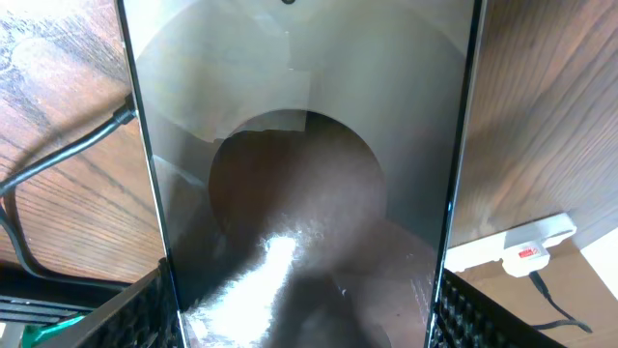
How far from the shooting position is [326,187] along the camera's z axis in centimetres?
7.9

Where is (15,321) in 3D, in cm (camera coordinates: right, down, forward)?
(-26.1, 13.0, 27.5)

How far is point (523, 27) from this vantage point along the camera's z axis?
0.148 meters

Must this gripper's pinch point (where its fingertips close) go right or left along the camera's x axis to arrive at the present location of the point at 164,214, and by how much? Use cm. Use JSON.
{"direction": "left", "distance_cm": 3.8}

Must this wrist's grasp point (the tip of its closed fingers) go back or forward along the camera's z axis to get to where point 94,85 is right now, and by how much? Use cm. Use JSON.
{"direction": "forward", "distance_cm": 3.2}

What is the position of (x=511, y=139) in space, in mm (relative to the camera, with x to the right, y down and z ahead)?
(151, -26, 235)

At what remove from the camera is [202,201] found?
8.2 centimetres

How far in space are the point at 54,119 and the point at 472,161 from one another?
0.269 metres

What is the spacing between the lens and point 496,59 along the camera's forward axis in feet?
0.530

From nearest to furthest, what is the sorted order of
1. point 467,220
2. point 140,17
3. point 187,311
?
point 140,17
point 187,311
point 467,220

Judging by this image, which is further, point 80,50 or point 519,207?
point 519,207

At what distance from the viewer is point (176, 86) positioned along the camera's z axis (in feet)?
0.238

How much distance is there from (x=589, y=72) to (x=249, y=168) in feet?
0.726

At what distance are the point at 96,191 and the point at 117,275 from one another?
0.493ft

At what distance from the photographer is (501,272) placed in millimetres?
792

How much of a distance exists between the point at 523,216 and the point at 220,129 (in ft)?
1.523

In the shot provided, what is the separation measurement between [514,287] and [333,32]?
36.96 inches

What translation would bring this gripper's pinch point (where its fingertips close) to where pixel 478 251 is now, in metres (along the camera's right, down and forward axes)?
(0.241, 0.078, 0.352)

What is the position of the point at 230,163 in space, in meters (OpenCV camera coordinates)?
(-0.020, -0.003, 0.078)

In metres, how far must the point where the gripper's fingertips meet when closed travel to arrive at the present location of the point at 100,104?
0.118

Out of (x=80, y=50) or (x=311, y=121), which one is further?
(x=80, y=50)

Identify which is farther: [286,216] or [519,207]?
[519,207]

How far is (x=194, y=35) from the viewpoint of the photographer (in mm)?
68

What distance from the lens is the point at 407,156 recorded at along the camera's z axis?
7.5 cm

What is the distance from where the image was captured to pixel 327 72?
0.230 feet

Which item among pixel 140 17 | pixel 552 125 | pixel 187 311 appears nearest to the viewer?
pixel 140 17

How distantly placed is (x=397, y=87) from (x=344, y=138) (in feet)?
0.054
